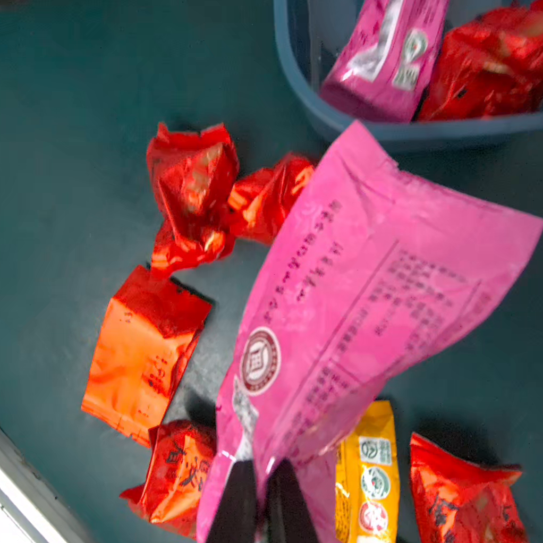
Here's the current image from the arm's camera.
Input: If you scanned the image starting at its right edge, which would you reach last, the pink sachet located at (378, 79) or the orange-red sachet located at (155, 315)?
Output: the orange-red sachet
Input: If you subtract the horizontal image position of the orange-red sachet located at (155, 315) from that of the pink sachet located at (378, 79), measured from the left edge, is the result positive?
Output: yes
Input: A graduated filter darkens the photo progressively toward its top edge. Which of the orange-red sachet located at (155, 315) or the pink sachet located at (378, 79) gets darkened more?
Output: the pink sachet
